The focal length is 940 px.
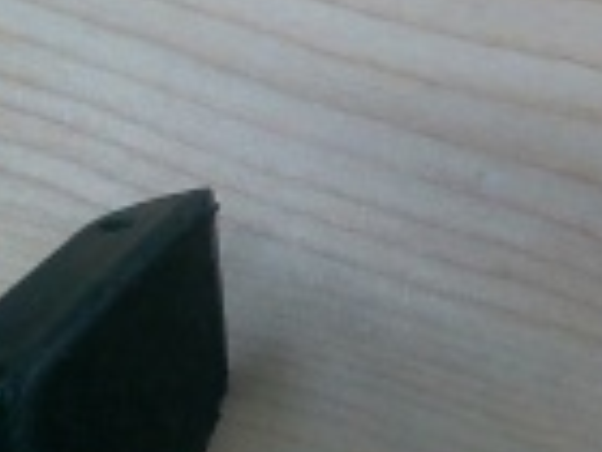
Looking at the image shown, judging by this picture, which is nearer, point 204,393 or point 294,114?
point 204,393

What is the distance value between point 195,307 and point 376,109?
43 mm

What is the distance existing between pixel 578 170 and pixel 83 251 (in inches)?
2.33

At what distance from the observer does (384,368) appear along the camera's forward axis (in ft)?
0.345

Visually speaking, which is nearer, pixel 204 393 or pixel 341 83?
pixel 204 393

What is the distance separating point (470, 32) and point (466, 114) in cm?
1.3

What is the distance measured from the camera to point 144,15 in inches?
5.29

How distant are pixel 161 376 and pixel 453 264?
0.133 feet

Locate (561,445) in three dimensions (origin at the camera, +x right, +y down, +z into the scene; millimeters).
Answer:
(28, 24, 97)

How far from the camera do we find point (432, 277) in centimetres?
10.9

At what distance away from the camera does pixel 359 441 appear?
0.102 m

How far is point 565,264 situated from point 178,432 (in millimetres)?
48

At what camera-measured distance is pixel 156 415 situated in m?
0.082

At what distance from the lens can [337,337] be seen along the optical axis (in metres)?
0.108

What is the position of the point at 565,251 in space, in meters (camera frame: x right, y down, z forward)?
(0.031, 0.003, 0.107)

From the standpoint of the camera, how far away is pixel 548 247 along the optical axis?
10.7 centimetres

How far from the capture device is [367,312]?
10.9 centimetres

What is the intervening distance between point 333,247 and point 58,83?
45mm

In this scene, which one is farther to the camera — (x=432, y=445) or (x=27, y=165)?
(x=27, y=165)

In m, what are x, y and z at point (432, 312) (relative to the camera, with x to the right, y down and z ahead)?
(0.015, 0.010, 0.107)

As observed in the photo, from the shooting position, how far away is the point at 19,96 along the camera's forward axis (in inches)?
5.20
